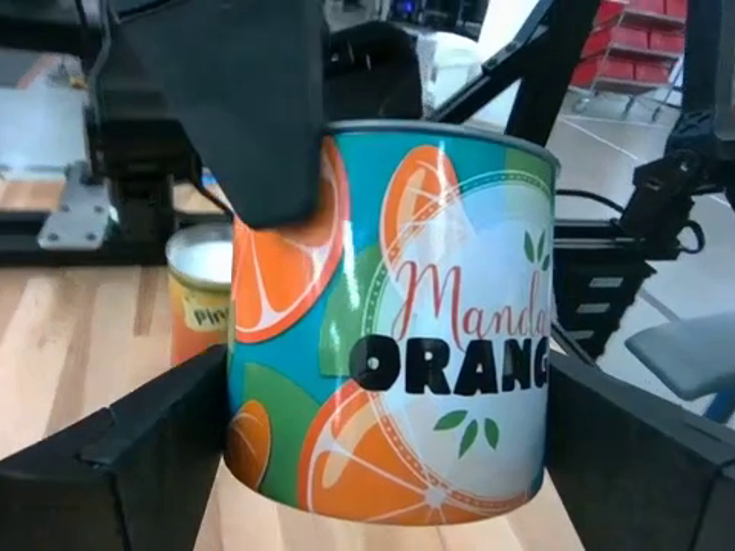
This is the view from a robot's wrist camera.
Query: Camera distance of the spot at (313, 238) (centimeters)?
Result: 7.6 centimeters
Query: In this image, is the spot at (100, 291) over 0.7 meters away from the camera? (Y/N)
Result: N
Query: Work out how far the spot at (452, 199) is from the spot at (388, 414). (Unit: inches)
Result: 1.3 inches
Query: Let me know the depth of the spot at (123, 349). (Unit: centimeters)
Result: 35.0 centimeters
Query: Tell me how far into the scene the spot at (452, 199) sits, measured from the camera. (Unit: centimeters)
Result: 7.5 centimeters
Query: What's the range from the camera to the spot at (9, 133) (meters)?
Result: 2.601 meters
